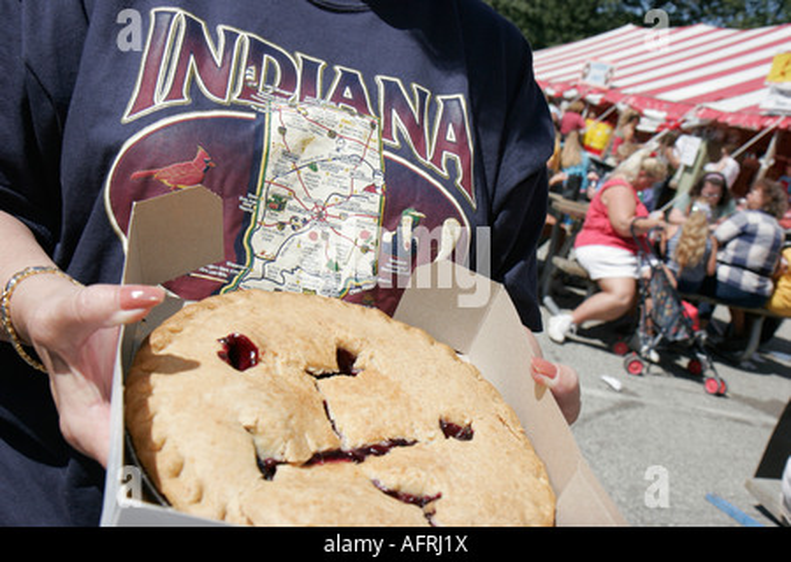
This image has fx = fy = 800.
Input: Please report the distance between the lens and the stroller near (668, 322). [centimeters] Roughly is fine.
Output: 453
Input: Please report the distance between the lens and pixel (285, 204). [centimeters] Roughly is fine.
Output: 113
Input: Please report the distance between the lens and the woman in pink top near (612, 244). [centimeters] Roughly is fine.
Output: 476
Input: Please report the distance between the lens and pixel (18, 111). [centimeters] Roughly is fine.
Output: 105
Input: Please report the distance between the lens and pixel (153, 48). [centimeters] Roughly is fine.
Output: 107
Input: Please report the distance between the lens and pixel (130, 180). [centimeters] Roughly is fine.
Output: 105
